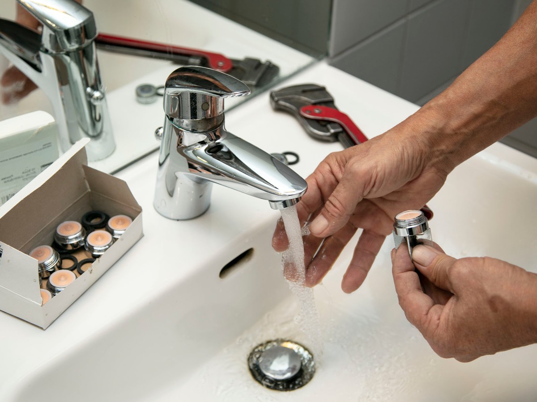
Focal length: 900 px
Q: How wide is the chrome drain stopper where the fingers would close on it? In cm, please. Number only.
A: 6.4
